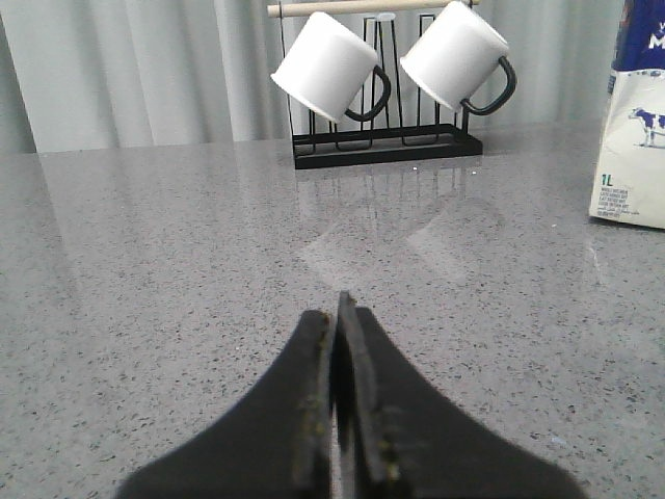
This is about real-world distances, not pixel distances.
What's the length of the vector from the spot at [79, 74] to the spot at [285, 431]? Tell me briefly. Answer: Straight-line distance, the spot at [79, 74] to the spot at [285, 431]: 0.795m.
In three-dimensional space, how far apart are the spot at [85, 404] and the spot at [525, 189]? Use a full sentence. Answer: A straight line from the spot at [85, 404] to the spot at [525, 189] would be 0.407m long.
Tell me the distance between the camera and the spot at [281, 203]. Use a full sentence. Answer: The distance from the camera to the spot at [281, 203] comes out to 0.496m.
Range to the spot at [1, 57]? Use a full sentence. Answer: Relative to the camera, the spot at [1, 57] sits at a depth of 0.725m.
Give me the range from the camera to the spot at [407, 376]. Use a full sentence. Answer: From where the picture was taken, the spot at [407, 376] is about 0.086m away.
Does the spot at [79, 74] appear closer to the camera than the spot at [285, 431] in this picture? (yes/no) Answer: no
